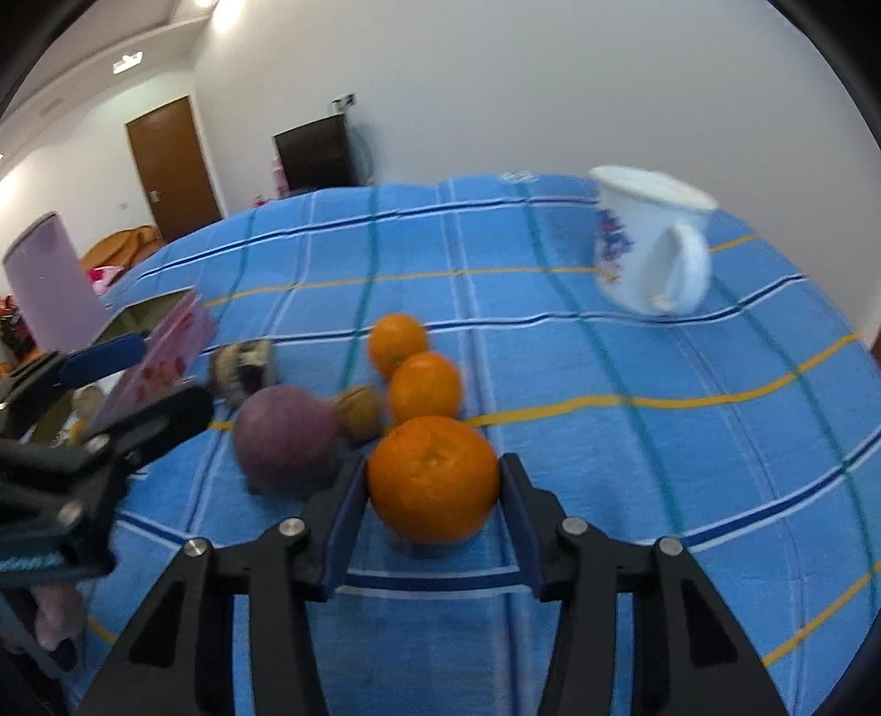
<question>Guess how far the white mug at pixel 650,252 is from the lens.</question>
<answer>0.180 m.</answer>
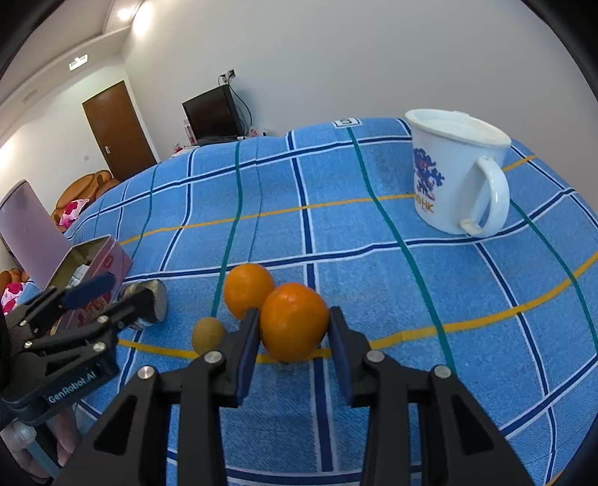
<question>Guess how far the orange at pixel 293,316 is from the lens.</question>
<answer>0.100 m.</answer>
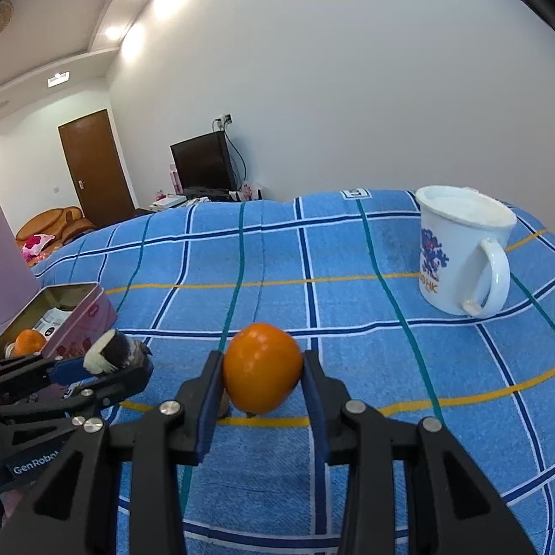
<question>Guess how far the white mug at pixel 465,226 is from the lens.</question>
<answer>0.143 m.</answer>
